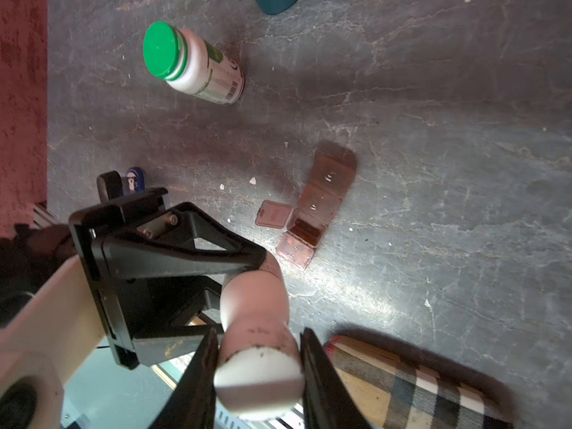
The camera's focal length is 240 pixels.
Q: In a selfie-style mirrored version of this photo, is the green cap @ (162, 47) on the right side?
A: yes
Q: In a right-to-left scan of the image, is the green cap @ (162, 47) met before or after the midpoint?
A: after
